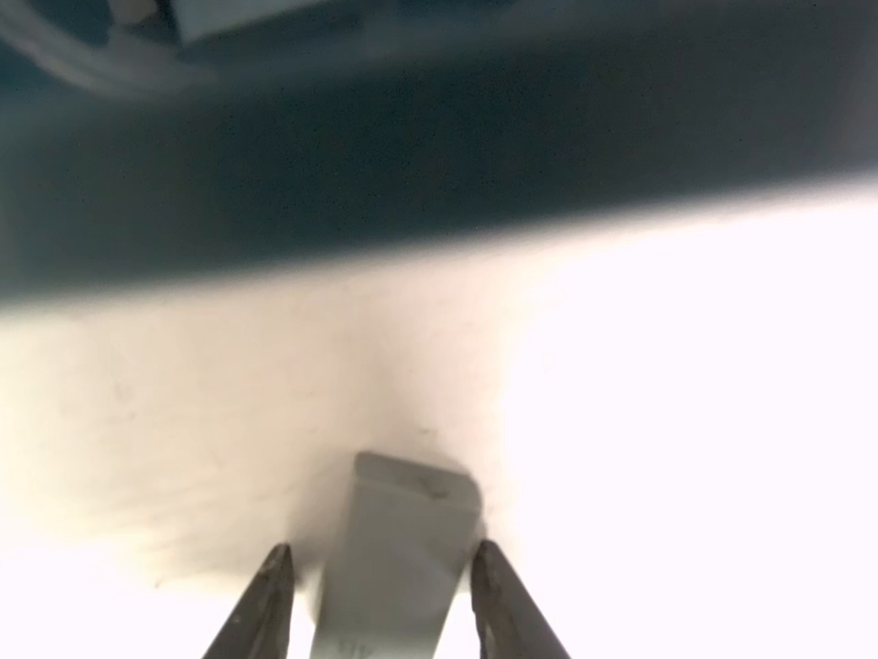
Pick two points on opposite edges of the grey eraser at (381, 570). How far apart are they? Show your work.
Physical size ≈ 2.3 cm
Edge pixels: (330, 556), (455, 591)
Size in the image = sqrt((455 - 330)^2 + (591 - 556)^2) = 130 px
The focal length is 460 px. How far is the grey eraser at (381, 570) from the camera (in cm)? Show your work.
Distance = focal length * physical size / size in the image = 460 * 2.3 / 130 = 8.1 cm
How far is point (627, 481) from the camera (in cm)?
8.3
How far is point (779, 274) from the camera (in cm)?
7.2
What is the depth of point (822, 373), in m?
0.076
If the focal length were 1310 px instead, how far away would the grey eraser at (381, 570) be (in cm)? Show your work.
Distance = focal length * physical size / size in the image = 1310 * 2.3 / 130 = 23.2 cm
